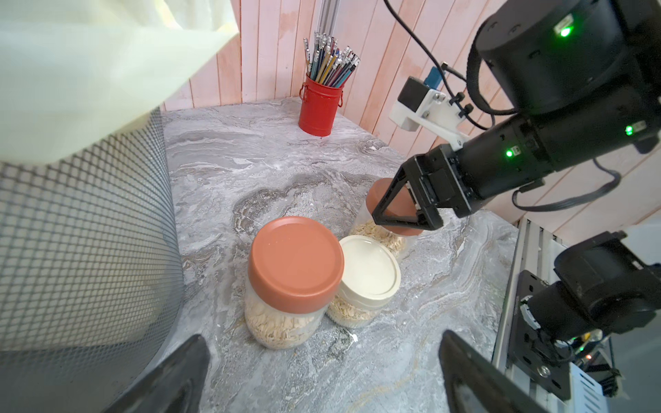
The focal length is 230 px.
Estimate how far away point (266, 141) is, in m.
0.504
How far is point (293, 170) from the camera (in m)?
0.459
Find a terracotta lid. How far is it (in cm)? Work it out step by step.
Position in the image: (297, 258)
Endpoints: (286, 311), (306, 218)
Span in pixels = √((306 − 286)² + (311 − 218)²) = 95 px
Physical span ≈ 7.9 cm
Distance from the camera = focal length × physical span / span in pixels = 230 × 7.9 / 95 = 19.1 cm
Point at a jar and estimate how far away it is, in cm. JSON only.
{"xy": [370, 276], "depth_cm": 24.4}
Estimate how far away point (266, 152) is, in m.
0.480
